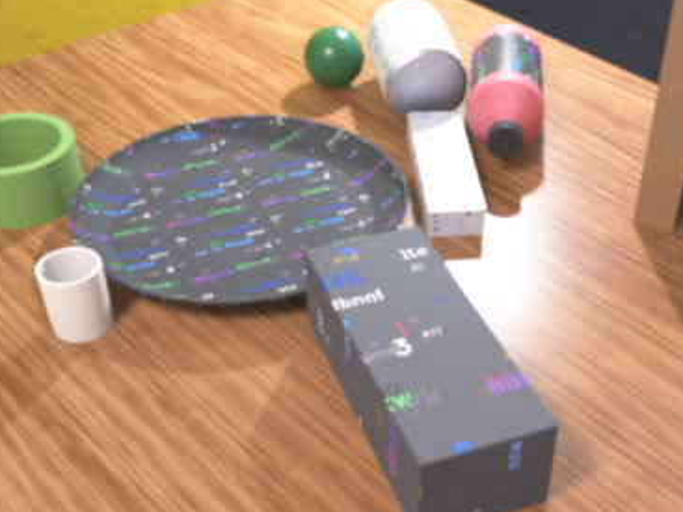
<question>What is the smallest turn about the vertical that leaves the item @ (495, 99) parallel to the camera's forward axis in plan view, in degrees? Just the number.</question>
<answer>9</answer>
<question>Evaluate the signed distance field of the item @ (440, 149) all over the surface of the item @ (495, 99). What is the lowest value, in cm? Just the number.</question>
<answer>0.5</answer>
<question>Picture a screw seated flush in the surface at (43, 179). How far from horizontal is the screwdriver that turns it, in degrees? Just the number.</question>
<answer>0</answer>
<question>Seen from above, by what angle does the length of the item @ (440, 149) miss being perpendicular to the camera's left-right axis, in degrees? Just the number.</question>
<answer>2</answer>
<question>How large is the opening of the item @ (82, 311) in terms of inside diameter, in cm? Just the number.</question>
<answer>3.8</answer>
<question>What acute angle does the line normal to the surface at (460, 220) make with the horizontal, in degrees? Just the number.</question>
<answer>1</answer>
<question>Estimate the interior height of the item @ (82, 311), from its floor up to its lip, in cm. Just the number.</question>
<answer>4.3</answer>
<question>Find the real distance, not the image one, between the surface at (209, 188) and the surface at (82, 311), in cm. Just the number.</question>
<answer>18.9</answer>
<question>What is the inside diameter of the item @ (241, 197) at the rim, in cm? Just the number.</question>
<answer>25.0</answer>
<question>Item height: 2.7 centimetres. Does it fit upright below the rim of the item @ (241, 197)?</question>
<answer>No</answer>
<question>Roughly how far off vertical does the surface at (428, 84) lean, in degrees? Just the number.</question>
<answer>0</answer>
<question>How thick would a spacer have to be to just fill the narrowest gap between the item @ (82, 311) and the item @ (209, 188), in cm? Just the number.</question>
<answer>0.7</answer>
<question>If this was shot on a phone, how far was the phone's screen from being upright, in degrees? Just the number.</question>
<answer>36</answer>
